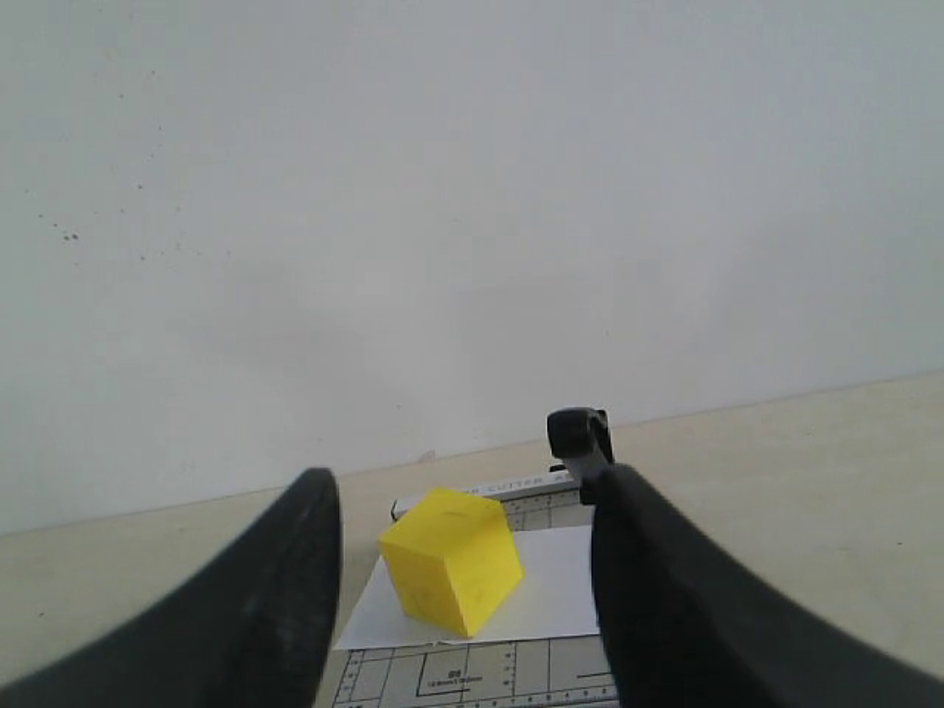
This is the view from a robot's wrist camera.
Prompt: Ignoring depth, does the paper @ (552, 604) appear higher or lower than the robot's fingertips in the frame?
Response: In the frame, the paper @ (552, 604) appears lower than the robot's fingertips.

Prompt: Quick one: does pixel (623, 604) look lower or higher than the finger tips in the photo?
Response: In the photo, pixel (623, 604) appears lower than the finger tips.

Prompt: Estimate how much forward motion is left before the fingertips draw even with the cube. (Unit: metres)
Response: 0.266 meters ahead.

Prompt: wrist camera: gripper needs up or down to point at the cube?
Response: The gripper should go down.

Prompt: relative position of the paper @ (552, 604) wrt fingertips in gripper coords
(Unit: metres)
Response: To get to the paper: 0.057 meters right, 0.260 meters down and 0.273 meters forward.

